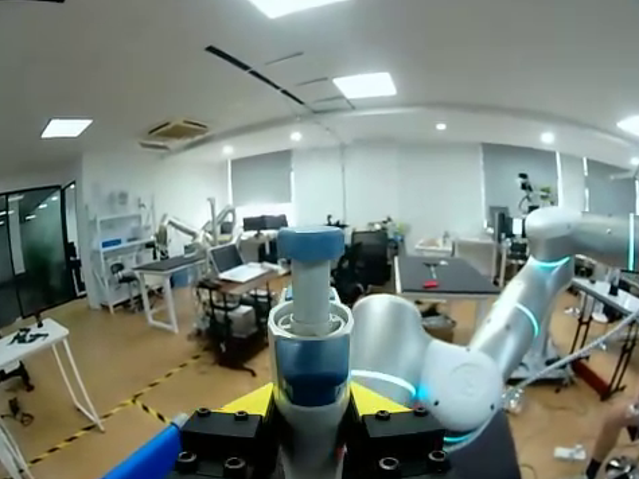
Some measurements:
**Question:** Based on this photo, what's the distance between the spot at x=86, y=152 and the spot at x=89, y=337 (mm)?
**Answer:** 2949

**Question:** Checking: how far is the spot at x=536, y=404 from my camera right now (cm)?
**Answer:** 131.1

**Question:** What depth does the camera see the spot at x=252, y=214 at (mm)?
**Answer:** 6153

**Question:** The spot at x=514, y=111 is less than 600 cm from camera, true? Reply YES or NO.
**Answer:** YES

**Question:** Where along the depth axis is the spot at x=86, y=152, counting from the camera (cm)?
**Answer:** 337.0

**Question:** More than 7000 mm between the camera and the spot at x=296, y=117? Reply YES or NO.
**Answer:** NO

